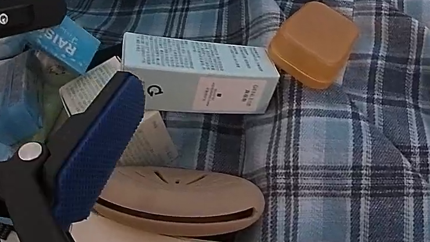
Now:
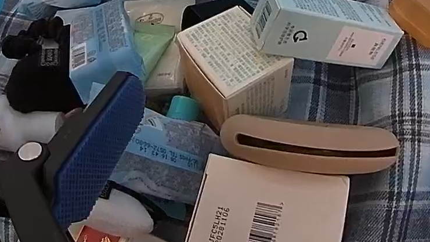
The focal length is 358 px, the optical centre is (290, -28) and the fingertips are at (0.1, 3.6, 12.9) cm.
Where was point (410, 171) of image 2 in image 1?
[286, 227]
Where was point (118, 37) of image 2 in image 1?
[16, 92]
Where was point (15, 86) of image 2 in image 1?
out of view
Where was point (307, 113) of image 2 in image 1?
[195, 160]
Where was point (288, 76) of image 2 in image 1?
[159, 127]
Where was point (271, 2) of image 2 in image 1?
[122, 57]
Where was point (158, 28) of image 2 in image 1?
[61, 78]
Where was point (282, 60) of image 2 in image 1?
[146, 113]
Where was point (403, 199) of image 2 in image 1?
out of view
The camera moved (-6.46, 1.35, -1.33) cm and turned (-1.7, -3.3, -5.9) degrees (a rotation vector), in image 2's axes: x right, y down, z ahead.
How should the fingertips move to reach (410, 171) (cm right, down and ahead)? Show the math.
Match in image 1: (286, 227)
Lens distortion: too large to triangulate
Depth ≈ 14.9 cm
Right of the camera ≈ 5.9 cm
Down from the camera ≈ 9.8 cm
Offset = (right, down, depth) - fingertips = (5.9, 9.8, 14.9) - (0.1, 3.6, 12.9) = (5.8, 6.2, 2.0) cm
Between the fingers? no
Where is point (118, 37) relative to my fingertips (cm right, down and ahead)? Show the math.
Match in image 1: (16, 92)
Lens distortion: too large to triangulate
Depth ≈ 18.5 cm
Right of the camera ≈ -9.8 cm
Down from the camera ≈ 3.7 cm
Offset = (right, down, depth) - fingertips = (-9.8, 3.7, 18.5) - (0.1, 3.6, 12.9) = (-9.9, 0.1, 5.6) cm
Between the fingers? no
